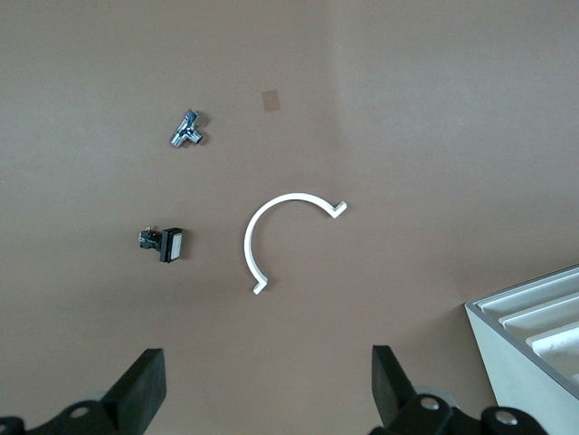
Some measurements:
### To center the small fitting at (187, 130) on the gripper's axis, what sideways and vertical motion is required in cm? Round it. Return JSON. Count right and down as positive.
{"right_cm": -14, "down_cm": -17}

### please estimate depth for the small fitting at (187, 130)
(Unit: cm) Round it. Return JSON.
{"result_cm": 52}

### How far is it, along the gripper's heading, from the fingertips to the white curved strip at (251, 231) in cm? Round it. Return JSON.
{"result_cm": 38}

### How far to the side of the end effector does the white curved strip at (251, 231) lie in cm? Round it. Return JSON. Use signs: + is right.
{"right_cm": -5}

